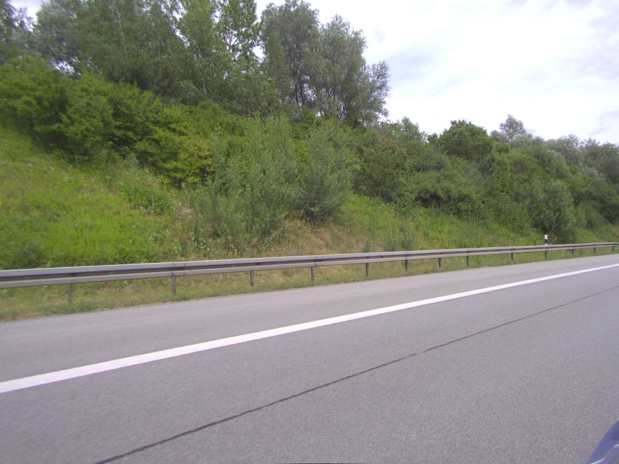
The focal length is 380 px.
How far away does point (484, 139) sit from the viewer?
3305cm

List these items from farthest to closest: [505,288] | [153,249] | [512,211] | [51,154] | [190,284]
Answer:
[512,211] > [51,154] > [153,249] > [190,284] > [505,288]

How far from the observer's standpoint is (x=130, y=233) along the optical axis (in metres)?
12.3

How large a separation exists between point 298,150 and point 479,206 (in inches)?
607

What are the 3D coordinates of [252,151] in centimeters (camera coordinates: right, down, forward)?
(-241, -328, 1633)

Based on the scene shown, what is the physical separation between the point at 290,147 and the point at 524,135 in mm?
39364

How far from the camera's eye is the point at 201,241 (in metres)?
13.5

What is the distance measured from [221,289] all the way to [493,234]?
22.8m

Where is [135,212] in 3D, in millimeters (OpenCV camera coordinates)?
(-6202, -663, 13923)

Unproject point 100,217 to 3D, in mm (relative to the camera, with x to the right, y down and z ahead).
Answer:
(-6898, -479, 12899)

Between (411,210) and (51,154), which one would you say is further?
(411,210)

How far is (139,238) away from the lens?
12347mm

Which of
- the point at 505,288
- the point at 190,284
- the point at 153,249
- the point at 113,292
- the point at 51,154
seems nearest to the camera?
the point at 505,288

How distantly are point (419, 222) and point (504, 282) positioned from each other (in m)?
12.7

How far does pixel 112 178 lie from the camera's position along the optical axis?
15.4 metres

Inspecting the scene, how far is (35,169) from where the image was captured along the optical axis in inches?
545

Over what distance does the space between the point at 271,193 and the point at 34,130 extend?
32.9 feet

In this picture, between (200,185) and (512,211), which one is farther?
(512,211)

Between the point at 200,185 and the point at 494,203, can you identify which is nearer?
the point at 200,185

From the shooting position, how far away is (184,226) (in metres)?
13.4

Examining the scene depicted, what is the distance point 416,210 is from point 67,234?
1910cm

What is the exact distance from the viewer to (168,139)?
17013 millimetres

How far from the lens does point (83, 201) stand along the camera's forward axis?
13499 millimetres
